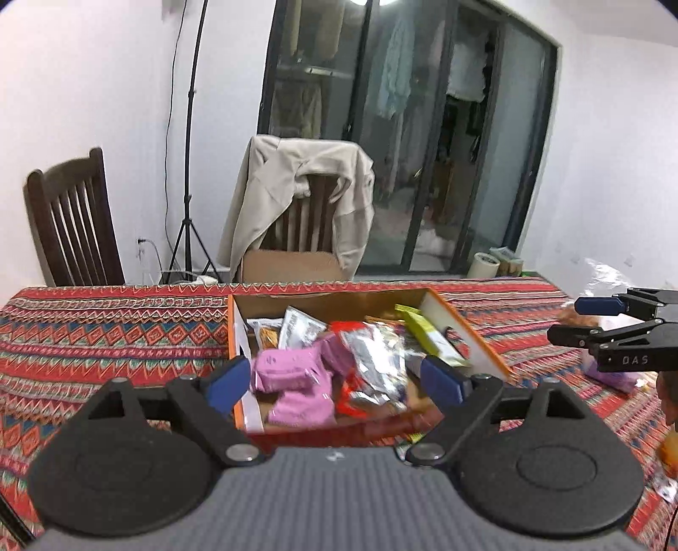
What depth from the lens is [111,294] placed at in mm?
461

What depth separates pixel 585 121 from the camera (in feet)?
5.824

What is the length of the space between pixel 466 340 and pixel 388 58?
222.0cm

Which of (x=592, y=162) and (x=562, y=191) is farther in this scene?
(x=562, y=191)

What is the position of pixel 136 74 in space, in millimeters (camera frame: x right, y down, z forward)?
(-771, -800, 836)

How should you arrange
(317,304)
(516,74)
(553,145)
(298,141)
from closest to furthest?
1. (317,304)
2. (298,141)
3. (516,74)
4. (553,145)

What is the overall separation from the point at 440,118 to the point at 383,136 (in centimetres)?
48.1

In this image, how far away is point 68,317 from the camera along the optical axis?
0.385 metres

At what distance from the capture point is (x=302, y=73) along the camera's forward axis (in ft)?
5.228

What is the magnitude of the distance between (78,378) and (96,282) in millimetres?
594

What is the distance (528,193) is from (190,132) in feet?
8.308

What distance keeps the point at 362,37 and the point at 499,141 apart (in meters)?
1.276

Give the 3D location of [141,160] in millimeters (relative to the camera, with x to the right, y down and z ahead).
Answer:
(-822, -514, 1074)

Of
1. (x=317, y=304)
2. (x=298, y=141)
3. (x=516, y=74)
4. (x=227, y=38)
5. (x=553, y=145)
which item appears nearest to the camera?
(x=317, y=304)

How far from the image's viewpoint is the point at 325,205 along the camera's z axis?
1.187 metres

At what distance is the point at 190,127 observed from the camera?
128.6 cm

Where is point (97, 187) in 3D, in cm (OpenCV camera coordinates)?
(-72.5, -29.0, 72.5)

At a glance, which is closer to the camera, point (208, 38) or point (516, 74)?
point (208, 38)

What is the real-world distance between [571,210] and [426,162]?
1.396 m

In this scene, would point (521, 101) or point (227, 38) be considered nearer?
point (227, 38)

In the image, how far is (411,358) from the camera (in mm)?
403

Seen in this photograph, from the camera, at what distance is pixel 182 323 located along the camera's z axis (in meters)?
0.442

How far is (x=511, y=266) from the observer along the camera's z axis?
2123 mm
